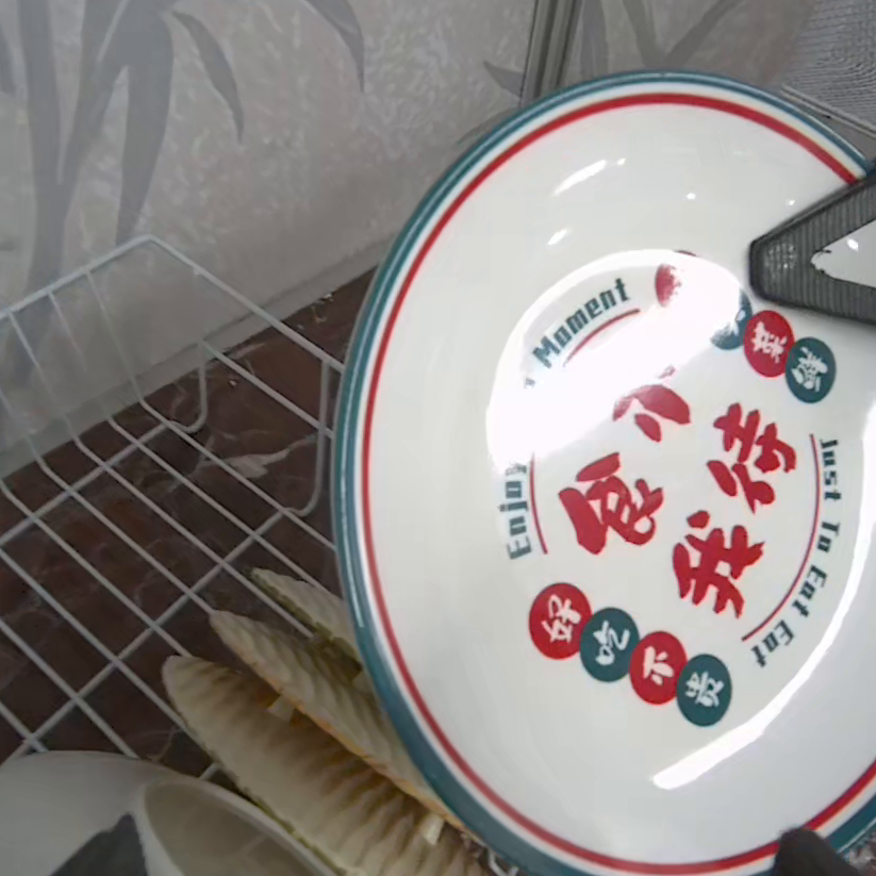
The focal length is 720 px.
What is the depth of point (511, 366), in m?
0.18
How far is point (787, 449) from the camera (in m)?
0.21
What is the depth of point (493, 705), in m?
0.17
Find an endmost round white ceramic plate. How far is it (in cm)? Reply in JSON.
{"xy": [666, 498], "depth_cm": 20.2}
